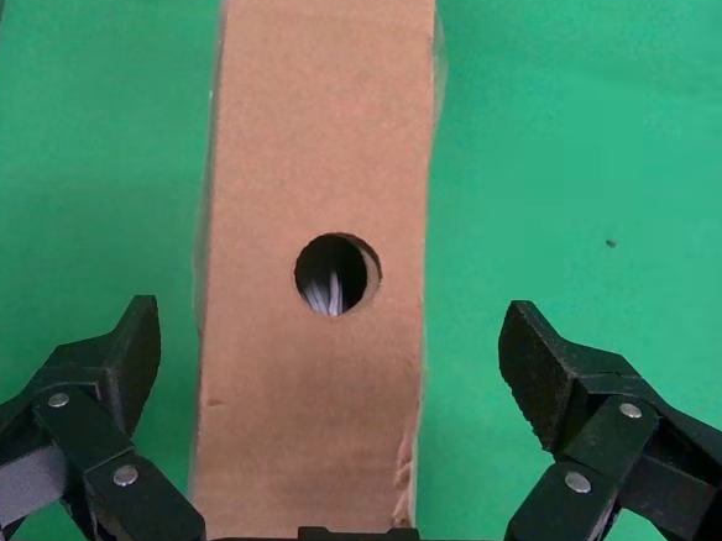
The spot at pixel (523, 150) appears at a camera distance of 41 centimetres.
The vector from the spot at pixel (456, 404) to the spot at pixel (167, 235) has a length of 23 centimetres.
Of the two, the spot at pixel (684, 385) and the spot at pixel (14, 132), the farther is the spot at pixel (684, 385).
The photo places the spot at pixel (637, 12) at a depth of 43 centimetres.
